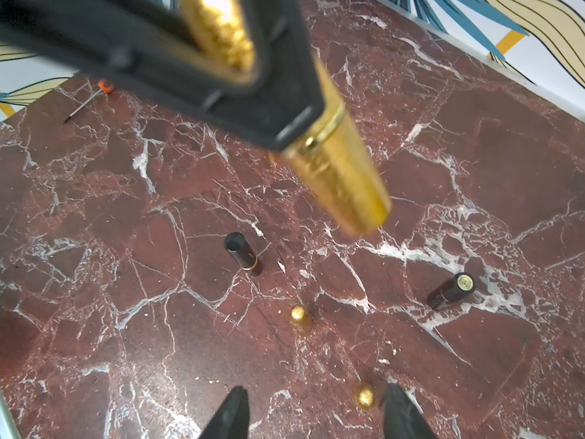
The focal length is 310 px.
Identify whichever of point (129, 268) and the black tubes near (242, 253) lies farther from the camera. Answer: point (129, 268)
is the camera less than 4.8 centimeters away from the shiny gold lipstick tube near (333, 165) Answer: no
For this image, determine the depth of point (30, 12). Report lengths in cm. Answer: 4.4 centimeters
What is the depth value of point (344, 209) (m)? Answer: 0.086 meters
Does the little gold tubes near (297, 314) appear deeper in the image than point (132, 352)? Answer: no
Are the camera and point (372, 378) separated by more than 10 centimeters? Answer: yes
